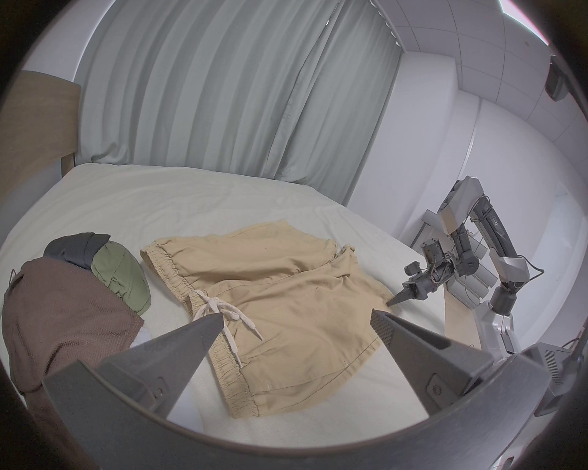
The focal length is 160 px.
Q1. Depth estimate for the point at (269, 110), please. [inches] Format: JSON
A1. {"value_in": 39.8}

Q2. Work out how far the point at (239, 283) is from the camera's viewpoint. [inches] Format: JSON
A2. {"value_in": 10.3}

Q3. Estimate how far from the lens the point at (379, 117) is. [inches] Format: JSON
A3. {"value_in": 63.7}

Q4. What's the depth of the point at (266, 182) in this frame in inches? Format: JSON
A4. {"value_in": 46.2}

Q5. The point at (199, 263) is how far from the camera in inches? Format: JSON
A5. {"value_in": 8.6}

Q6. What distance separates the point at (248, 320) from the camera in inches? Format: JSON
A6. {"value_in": 8.1}

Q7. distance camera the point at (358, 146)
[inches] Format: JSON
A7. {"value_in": 67.2}

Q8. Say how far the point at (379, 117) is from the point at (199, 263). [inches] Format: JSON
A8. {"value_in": 97.0}

